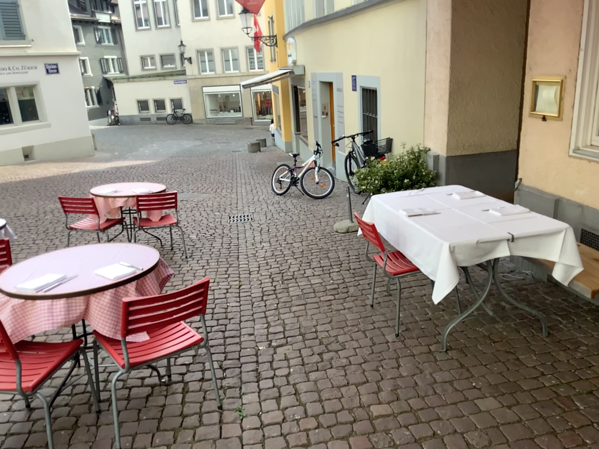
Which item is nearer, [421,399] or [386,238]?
[421,399]

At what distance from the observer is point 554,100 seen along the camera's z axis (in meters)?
3.68

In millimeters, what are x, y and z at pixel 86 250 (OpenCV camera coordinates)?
(-1243, 153, 2965)

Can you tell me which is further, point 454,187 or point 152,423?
point 454,187

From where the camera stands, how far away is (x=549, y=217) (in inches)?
141

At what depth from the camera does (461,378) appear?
105 inches

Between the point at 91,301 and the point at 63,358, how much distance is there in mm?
323

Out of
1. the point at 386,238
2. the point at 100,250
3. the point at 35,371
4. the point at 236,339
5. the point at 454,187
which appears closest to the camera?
the point at 35,371

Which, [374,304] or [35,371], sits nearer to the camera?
[35,371]

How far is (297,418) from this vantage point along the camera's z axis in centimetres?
246

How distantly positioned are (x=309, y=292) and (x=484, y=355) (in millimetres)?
1650

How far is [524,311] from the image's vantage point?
3.40 metres

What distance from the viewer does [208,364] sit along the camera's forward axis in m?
3.12

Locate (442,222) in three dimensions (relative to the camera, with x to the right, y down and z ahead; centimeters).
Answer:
(91, -2, 305)

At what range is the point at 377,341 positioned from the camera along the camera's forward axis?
3.19m

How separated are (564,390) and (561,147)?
1.93m

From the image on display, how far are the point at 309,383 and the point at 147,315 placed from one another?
985 mm

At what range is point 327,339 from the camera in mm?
3314

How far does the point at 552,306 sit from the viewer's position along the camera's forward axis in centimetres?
342

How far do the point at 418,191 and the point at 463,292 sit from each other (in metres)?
0.92

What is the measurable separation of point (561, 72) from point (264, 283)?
2901 millimetres

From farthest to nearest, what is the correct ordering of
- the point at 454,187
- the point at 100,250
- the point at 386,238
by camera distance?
the point at 454,187 → the point at 386,238 → the point at 100,250

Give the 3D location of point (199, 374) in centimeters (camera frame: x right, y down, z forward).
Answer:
(-58, 90, 300)
